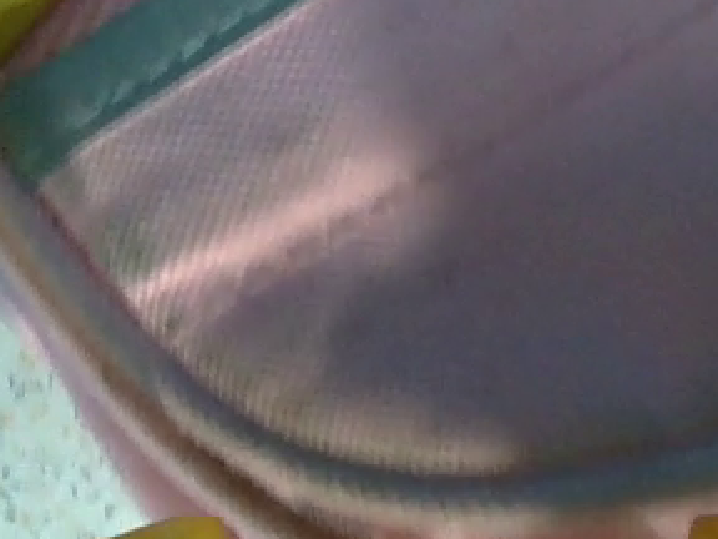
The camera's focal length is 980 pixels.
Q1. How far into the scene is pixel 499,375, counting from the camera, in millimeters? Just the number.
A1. 86

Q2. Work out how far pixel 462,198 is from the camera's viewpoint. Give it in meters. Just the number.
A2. 0.09

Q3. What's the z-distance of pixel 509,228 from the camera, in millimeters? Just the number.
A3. 85

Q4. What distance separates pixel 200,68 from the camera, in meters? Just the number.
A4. 0.09

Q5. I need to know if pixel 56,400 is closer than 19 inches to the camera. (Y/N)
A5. Y

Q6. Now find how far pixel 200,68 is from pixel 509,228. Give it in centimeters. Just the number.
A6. 3

